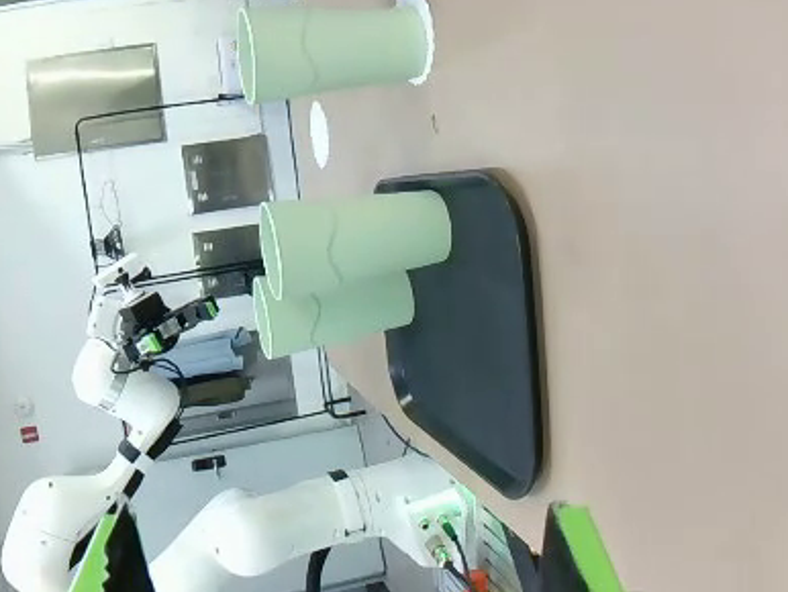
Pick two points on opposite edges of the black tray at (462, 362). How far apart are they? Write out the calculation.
Physical size ≈ 26.6 cm
Edges: (448, 175), (474, 470)
Size in pixels = √((474 − 448)² + (470 − 175)²) = 296 px
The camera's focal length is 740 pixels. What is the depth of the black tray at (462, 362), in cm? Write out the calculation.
Distance from the camera = focal length × physical size / size in pixels = 740 × 26.6 / 296 = 66.5 cm
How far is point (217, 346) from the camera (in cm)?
436.6
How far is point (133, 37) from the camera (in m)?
4.05
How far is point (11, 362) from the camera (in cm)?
411.2
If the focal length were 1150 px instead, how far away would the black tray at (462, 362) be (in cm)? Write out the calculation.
Distance from the camera = focal length × physical size / size in pixels = 1150 × 26.6 / 296 = 103.3 cm
